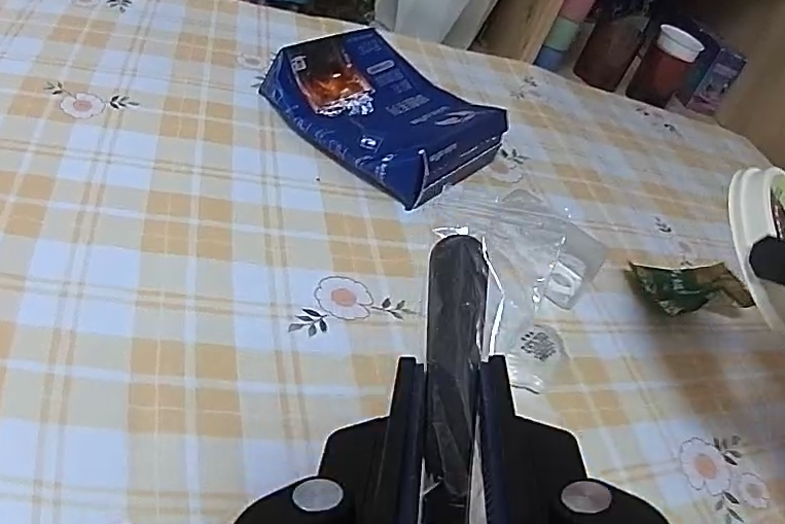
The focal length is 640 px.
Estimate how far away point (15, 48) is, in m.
0.38
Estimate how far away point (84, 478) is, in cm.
19.9
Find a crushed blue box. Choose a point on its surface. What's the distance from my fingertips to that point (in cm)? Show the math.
Where the fingertips would meet: at (446, 376), depth ≈ 13.1 cm
Crushed blue box: at (346, 91), depth ≈ 46.2 cm
Ahead = object depth − fingertip depth = 46.2 − 13.1 = 33.1 cm
Right of the fingertips ≈ -7.5 cm
Down from the fingertips ≈ -12.4 cm
Distance = √(ahead² + right² + down²) = √(33.1² + (-7.5)² + (-12.4)²) = 36.1 cm
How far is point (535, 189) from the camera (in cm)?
49.3
